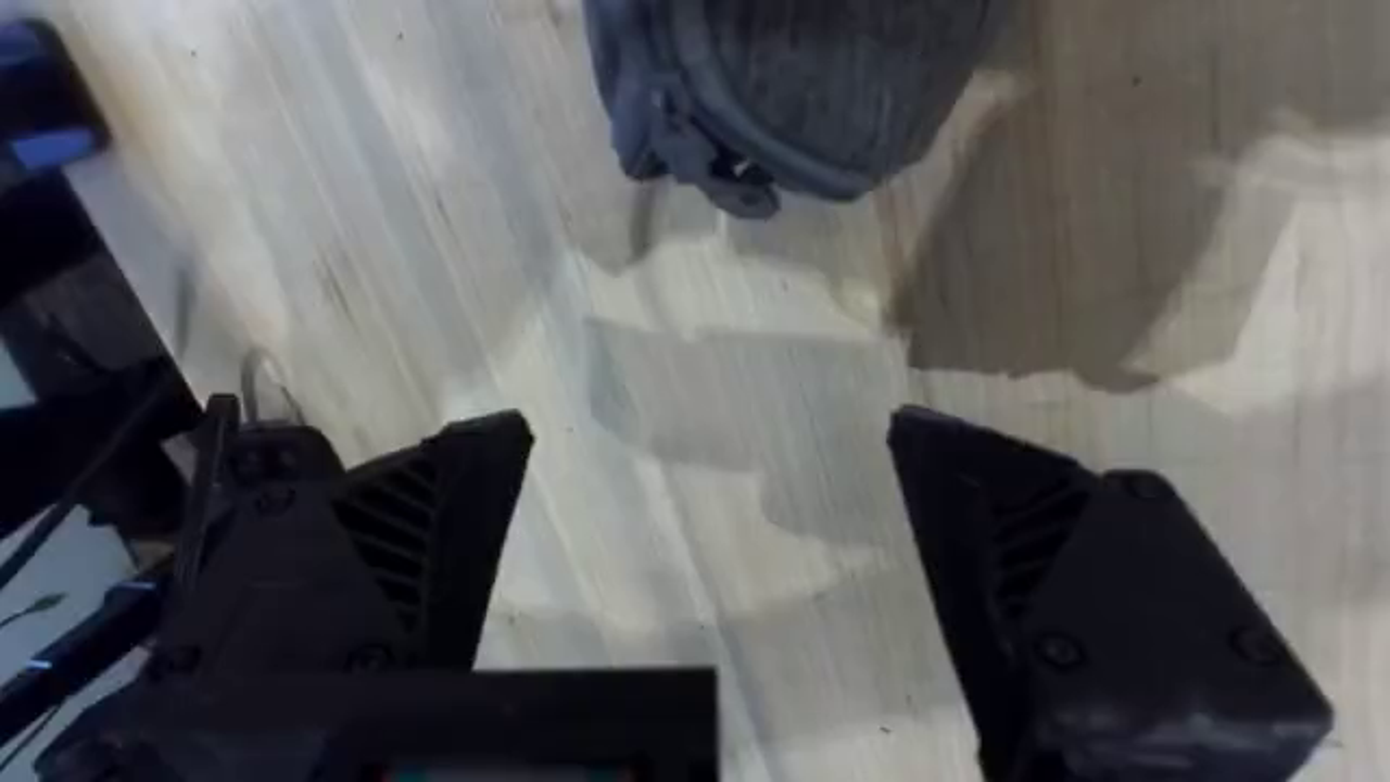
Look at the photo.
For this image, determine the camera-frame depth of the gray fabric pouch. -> 13.4 cm
